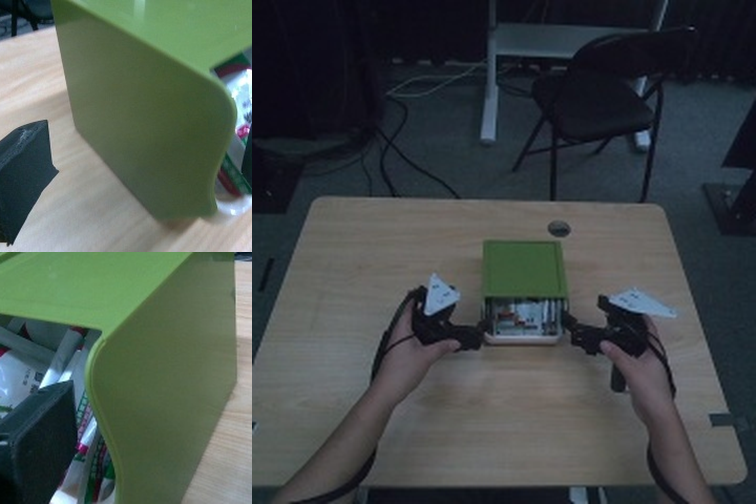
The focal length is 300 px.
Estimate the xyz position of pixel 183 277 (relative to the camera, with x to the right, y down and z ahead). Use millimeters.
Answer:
(24, -42, 121)

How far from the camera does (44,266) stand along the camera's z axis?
16.9 centimetres

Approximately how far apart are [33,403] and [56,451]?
0.01 m

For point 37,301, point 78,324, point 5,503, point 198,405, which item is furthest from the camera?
point 198,405

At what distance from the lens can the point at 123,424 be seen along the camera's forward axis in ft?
0.34

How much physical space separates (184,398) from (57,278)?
0.277ft

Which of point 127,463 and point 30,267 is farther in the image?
point 30,267

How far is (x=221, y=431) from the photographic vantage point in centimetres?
20.4

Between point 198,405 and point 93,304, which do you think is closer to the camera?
point 93,304

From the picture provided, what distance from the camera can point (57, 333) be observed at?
0.19m

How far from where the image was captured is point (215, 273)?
0.498 feet

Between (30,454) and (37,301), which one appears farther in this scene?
(37,301)

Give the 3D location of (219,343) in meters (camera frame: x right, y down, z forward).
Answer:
(0.058, -0.021, 0.178)

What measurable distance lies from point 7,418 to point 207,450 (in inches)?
6.03

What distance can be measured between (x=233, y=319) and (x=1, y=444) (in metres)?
0.17

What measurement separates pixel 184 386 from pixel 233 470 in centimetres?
7.7

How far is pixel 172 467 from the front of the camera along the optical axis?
0.491 feet

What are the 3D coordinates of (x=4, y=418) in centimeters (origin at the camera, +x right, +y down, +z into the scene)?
(-2.9, 1.0, 7.5)

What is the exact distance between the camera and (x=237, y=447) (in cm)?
19.1

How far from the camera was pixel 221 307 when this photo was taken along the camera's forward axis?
16.9 centimetres

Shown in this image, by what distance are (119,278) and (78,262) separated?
0.04 metres

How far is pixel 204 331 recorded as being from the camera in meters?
0.15

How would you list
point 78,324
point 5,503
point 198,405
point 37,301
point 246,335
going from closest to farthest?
point 5,503
point 78,324
point 37,301
point 198,405
point 246,335
